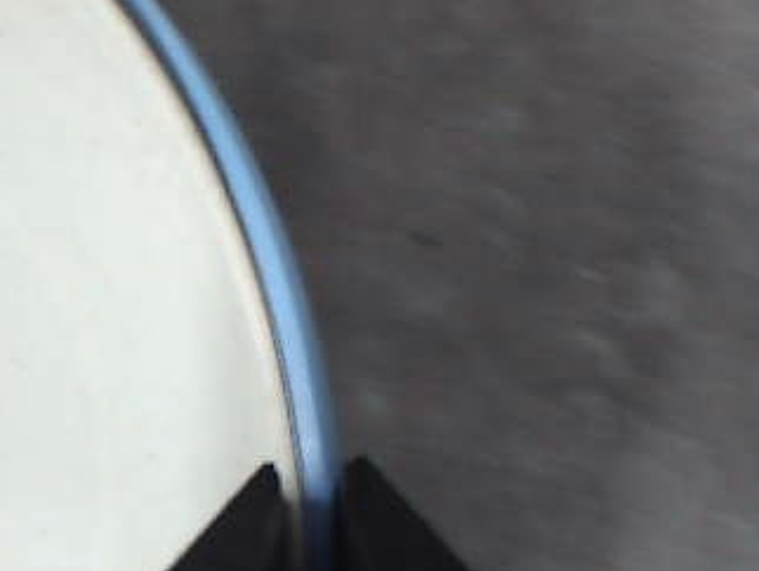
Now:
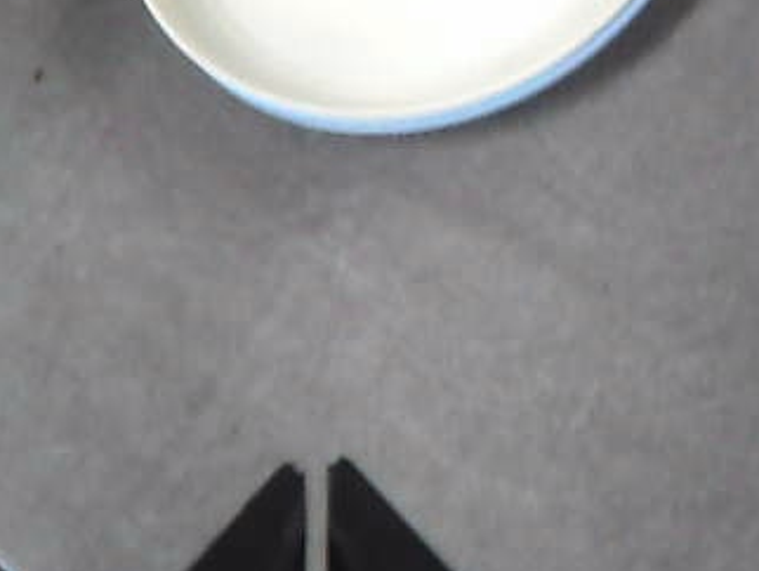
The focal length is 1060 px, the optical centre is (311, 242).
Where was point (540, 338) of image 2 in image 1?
out of view
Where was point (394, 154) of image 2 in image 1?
out of view
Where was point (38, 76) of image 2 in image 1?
out of view
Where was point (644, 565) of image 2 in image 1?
out of view
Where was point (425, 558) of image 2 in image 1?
on the gripper
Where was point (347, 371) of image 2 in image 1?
out of view
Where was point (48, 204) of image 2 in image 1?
out of view
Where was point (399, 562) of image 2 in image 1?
on the gripper
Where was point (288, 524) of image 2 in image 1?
on the gripper
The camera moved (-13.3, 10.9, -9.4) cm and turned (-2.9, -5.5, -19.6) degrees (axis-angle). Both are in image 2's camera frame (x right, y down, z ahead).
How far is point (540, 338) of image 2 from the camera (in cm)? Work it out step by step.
Match in image 1: out of view, so can't triangulate
Estimated depth ≈ 32.9 cm
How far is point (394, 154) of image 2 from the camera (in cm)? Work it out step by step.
Match in image 1: out of view, so can't triangulate
Estimated depth ≈ 36.5 cm
